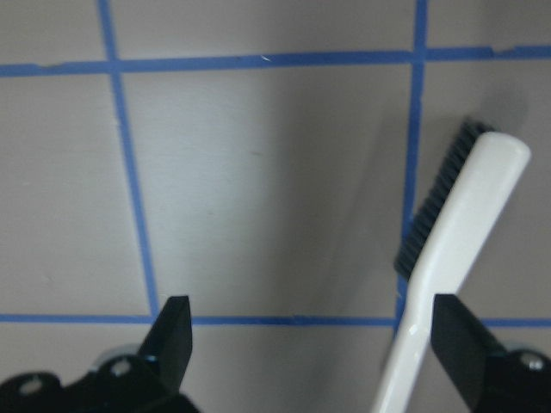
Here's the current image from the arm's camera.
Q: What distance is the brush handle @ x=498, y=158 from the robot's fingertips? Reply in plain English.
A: Straight-line range from the fingertips to the brush handle @ x=498, y=158: 19.4 cm.
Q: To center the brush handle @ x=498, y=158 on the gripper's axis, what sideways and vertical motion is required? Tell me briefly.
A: Shift 13.4 cm to the right and 4.5 cm up.
